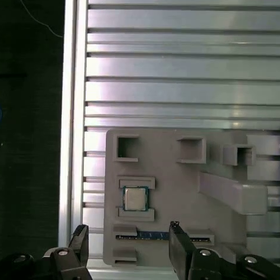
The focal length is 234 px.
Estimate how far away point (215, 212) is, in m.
0.35
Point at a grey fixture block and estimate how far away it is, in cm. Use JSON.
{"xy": [174, 180], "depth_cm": 35.8}
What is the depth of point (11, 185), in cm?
122.5
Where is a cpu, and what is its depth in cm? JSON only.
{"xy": [134, 198], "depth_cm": 34.5}
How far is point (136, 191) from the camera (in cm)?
34.6
